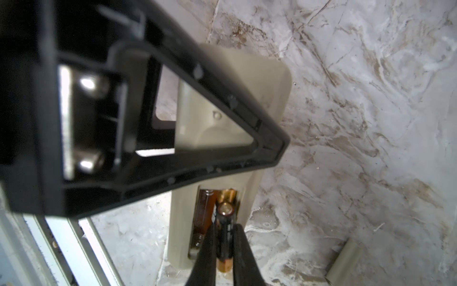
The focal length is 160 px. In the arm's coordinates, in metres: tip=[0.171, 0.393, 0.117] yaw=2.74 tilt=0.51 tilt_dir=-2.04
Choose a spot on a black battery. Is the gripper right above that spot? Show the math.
Black battery: at (225, 223)
Where the gripper would land: (223, 233)
Gap right in the picture ≈ 0.001 m
Gap up in the picture ≈ 0.010 m
Picture right, in the arm's axes = (cos(yaw), sin(yaw)) = (cos(2.74), sin(2.74)) = (-0.920, 0.391)
Picture up, in the arm's axes = (-sin(yaw), cos(yaw)) = (-0.391, -0.920)
Move = gap right × picture right + gap up × picture up = 0.001 × (-0.920, 0.391) + 0.010 × (-0.391, -0.920) = (-0.005, -0.009) m
New position = tip + move = (0.171, 0.393) + (-0.005, -0.009) = (0.166, 0.384) m
Distance to move = √((-0.005)² + (-0.009)²) = 0.010 m
Lined up (within 0.02 m)? 0.010 < 0.02, so yes
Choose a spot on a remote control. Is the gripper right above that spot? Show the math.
Remote control: at (262, 81)
Where the gripper would land: (223, 233)
Gap right in the picture ≈ 0.015 m
Gap up in the picture ≈ 0.070 m
Picture right, in the arm's axes = (cos(yaw), sin(yaw)) = (cos(2.74), sin(2.74)) = (-0.920, 0.391)
Picture up, in the arm's axes = (-sin(yaw), cos(yaw)) = (-0.391, -0.920)
Move = gap right × picture right + gap up × picture up = 0.015 × (-0.920, 0.391) + 0.070 × (-0.391, -0.920) = (-0.041, -0.059) m
New position = tip + move = (0.171, 0.393) + (-0.041, -0.059) = (0.130, 0.334) m
Distance to move = √((-0.041)² + (-0.059)²) = 0.072 m
Lined up (within 0.02 m)? 0.072 ≥ 0.02, so no
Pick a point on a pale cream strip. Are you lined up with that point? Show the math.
Pale cream strip: at (346, 257)
Where the gripper would land: (223, 233)
Gap right in the picture ≈ 0.157 m
Gap up in the picture ≈ -0.081 m
Picture right, in the arm's axes = (cos(yaw), sin(yaw)) = (cos(2.74), sin(2.74)) = (-0.920, 0.391)
Picture up, in the arm's axes = (-sin(yaw), cos(yaw)) = (-0.391, -0.920)
Move = gap right × picture right + gap up × picture up = 0.157 × (-0.920, 0.391) + (-0.081) × (-0.391, -0.920) = (-0.113, 0.136) m
New position = tip + move = (0.171, 0.393) + (-0.113, 0.136) = (0.058, 0.529) m
Distance to move = √((-0.113)² + 0.136²) = 0.177 m
Lined up (within 0.02 m)? 0.177 ≥ 0.02, so no
